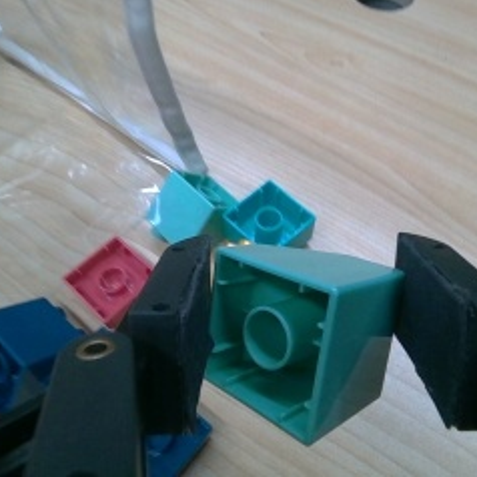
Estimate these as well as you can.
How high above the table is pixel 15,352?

30 mm.

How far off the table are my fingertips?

92 mm.

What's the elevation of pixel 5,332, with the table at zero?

29 mm.

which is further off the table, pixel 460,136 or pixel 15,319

Pixel 15,319.

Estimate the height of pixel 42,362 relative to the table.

24 mm.

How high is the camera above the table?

192 mm.

